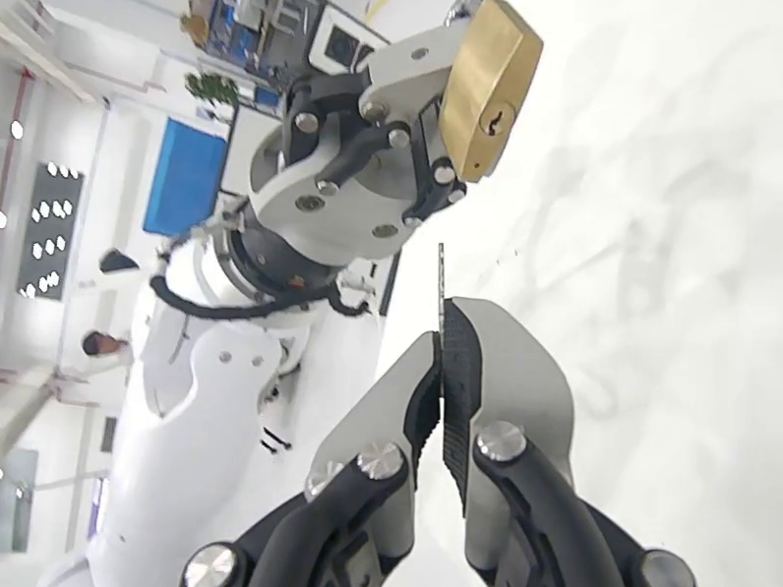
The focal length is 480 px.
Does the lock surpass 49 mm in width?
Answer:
no
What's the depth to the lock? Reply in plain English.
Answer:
Looks like 160 mm.
